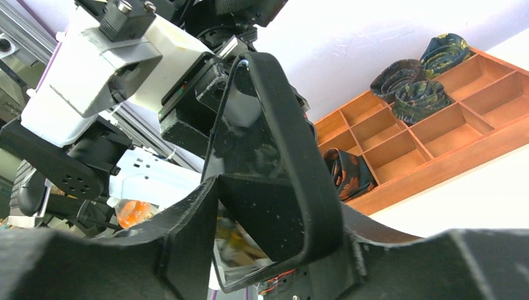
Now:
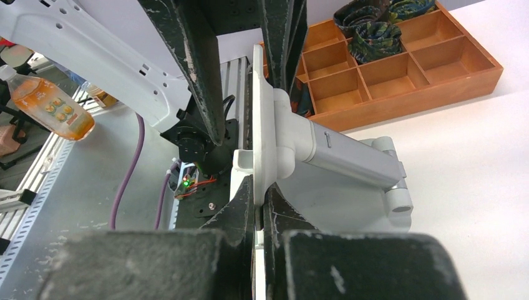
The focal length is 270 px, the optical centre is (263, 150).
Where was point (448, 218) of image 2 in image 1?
out of view
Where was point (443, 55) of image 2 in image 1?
[500, 94]
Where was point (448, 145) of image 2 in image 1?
out of view
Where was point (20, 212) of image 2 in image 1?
out of view
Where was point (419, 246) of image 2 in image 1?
on the gripper
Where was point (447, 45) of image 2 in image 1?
[500, 84]
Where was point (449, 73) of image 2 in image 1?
[515, 109]
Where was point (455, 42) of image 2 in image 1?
[508, 79]
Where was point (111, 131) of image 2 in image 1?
hidden
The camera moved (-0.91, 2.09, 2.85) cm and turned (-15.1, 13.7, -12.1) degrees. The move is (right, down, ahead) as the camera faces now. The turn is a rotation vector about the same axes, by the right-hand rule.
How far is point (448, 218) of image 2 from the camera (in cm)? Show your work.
In image 1: out of view, so can't triangulate
Depth by eye ≈ 32.1 cm
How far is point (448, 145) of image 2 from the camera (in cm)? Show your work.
In image 1: out of view, so can't triangulate
Depth by eye ≈ 37.3 cm
